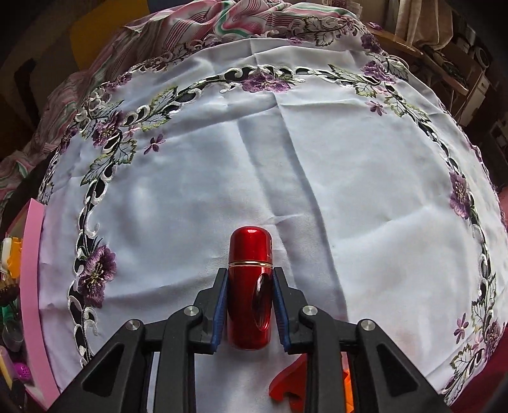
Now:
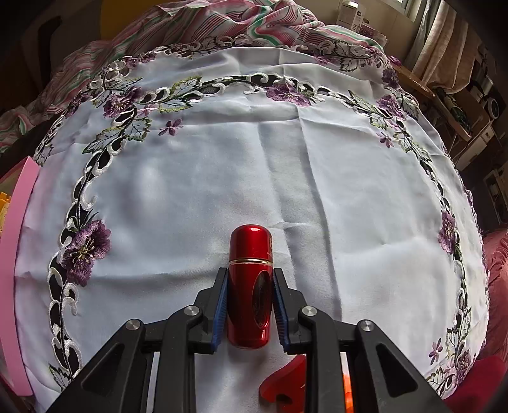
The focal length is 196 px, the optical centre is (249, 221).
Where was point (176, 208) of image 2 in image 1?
[169, 221]
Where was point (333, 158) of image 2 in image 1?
[319, 139]
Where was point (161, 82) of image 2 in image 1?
[141, 100]
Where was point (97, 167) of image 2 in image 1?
[95, 196]
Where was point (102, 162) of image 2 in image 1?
[98, 191]
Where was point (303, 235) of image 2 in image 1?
[296, 227]
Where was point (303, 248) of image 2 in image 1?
[297, 241]
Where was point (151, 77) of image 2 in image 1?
[131, 98]
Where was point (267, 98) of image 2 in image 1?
[244, 92]
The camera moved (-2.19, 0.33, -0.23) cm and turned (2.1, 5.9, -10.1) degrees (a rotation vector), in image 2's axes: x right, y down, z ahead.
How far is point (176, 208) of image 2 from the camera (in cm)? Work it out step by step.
Match in image 1: (169, 221)
Lens distortion: too large to triangulate
Estimated depth ≈ 14.0 cm
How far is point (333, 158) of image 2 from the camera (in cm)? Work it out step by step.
Match in image 1: (319, 139)
Lens distortion: too large to triangulate
Estimated depth ≈ 17.1 cm
